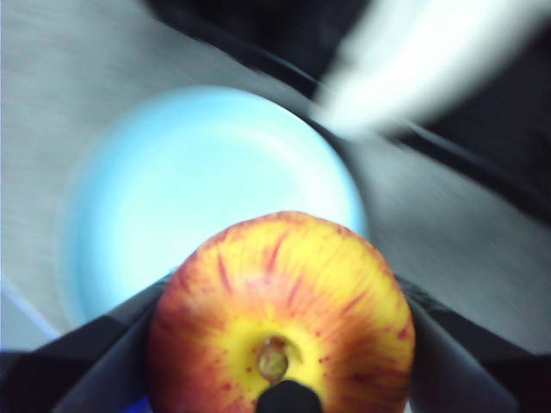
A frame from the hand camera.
Is the spot at (465, 188) further away from the camera than the spot at (498, 346)? Yes or no?

yes

Tell me the distance between the camera and the spot at (524, 178). [mm] A rough figure will do.

about 228 mm

Who is nearer to the camera, the spot at (139, 213) or the spot at (227, 375)?

the spot at (227, 375)

